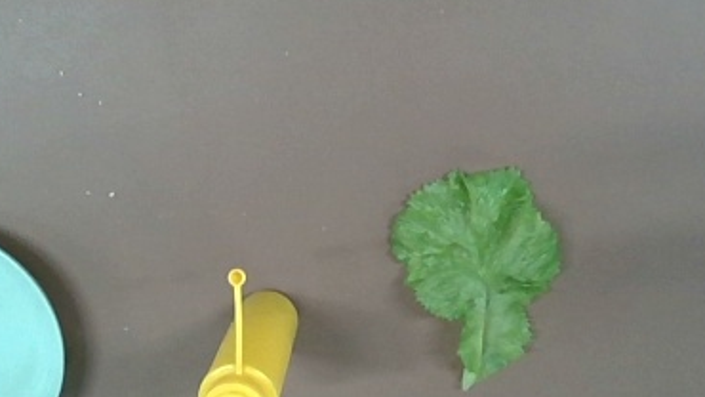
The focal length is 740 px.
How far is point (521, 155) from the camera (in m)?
0.537
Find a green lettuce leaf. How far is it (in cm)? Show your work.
Pixel: (475, 243)
Endpoints: (439, 180), (528, 345)
Size in pixels = √((528 - 439)² + (345 - 180)²) = 187 px
Physical size ≈ 14.4 cm
Distance from the camera = focal length × physical size / size in pixels = 740 × 14.4 / 187 = 57.0 cm
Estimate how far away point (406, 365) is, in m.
0.574
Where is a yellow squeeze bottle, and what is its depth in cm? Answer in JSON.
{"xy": [242, 386], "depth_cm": 28.8}
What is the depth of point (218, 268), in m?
0.563
